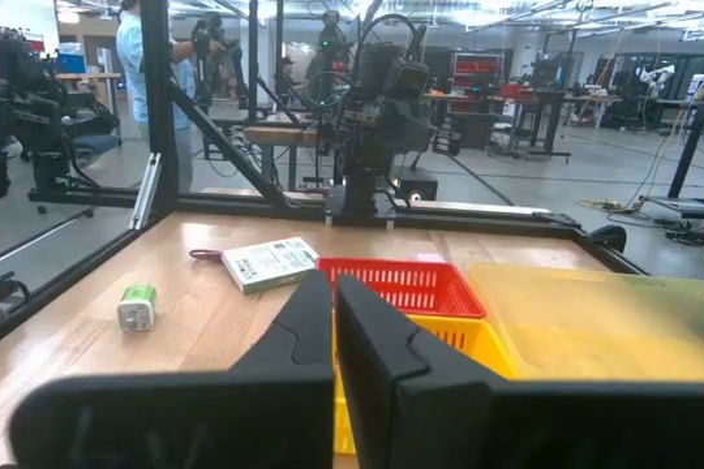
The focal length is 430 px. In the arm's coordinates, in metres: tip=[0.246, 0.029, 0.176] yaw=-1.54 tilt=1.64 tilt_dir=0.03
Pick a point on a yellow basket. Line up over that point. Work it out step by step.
Yellow basket: at (467, 334)
Going straight down, the gripper lands: below the image
Offset right in the image ≈ 0.135 m
Offset up in the image ≈ 0.223 m
Image right, in the arm's axes = (cos(yaw), sin(yaw)) = (cos(-1.54), sin(-1.54)) = (0.031, -1.000)
Image up, in the arm's axes = (-sin(yaw), cos(yaw)) = (1.000, 0.031)
Move = offset right × image right + offset up × image up = 0.135 × (0.031, -1.000) + 0.223 × (1.000, 0.031) = (0.227, -0.128) m
Goal = tip + move = (0.246, 0.029) + (0.227, -0.128) = (0.473, -0.099) m
Length of the move = √(0.227² + (-0.128)²) = 0.261 m
Already lined up (within 0.02 m)? 0.261 ≥ 0.02, so no
